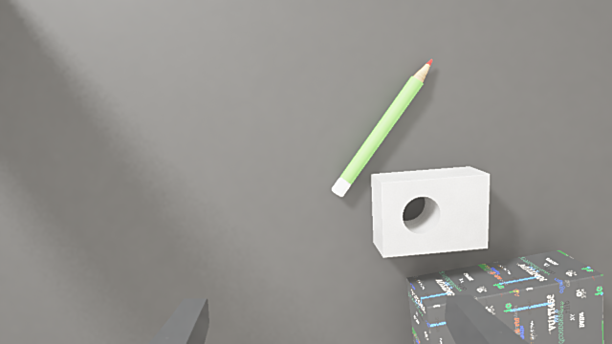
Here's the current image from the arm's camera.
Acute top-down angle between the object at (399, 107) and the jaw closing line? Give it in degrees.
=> 55°
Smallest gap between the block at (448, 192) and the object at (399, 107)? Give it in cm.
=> 1.0 cm
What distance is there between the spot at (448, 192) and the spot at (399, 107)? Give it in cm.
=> 6.8 cm
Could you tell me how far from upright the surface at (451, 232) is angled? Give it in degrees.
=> 90°
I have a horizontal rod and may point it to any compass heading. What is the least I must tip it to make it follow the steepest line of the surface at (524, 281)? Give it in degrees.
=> 90°
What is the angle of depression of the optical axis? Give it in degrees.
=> 78°
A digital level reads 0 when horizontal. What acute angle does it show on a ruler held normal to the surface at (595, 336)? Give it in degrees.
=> 90°
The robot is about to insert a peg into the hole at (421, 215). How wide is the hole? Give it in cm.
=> 2.7 cm
